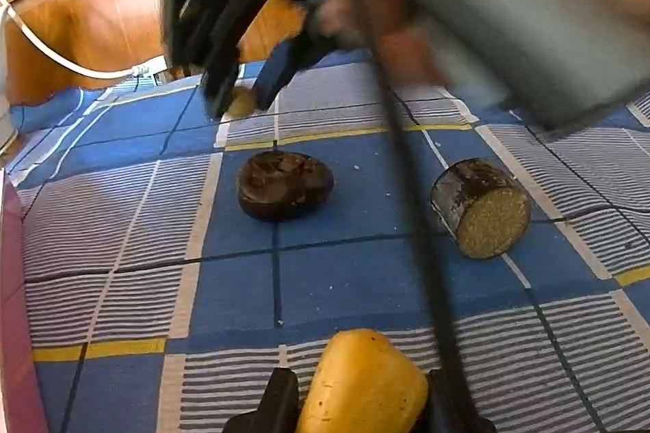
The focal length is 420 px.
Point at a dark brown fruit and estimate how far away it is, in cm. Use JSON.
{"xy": [279, 185], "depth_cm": 18.3}
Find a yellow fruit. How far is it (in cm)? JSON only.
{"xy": [367, 395], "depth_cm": 9.7}
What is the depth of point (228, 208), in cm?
20.3
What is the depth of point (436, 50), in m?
0.095
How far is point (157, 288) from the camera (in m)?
0.161
